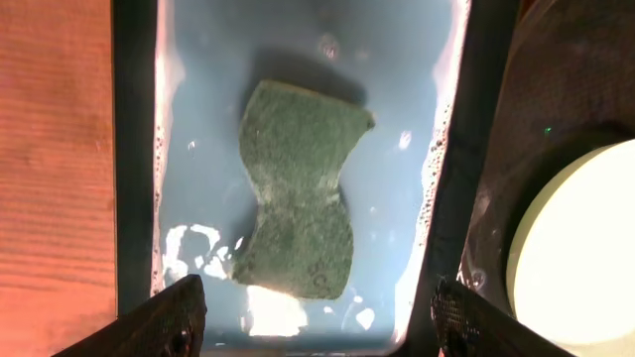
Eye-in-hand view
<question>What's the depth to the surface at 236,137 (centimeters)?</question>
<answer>18.4 centimeters</answer>
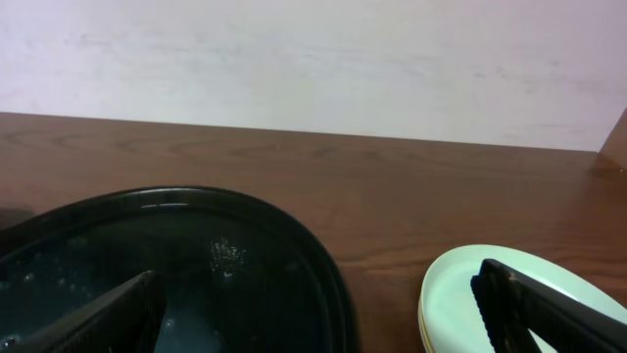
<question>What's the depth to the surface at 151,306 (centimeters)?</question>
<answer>8.8 centimeters</answer>
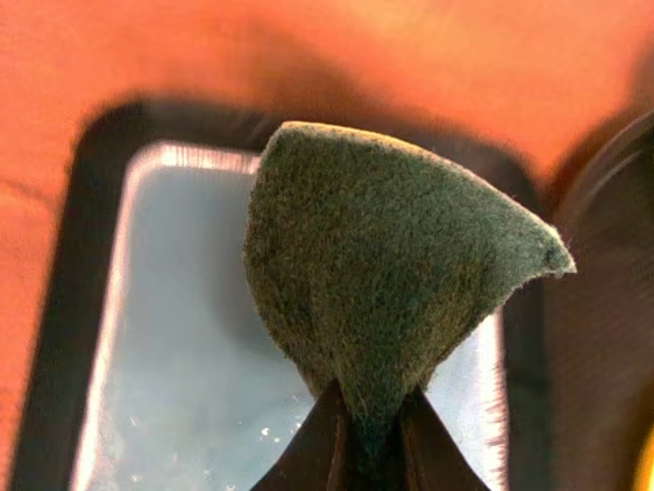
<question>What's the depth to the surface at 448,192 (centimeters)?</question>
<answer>8.4 centimeters</answer>
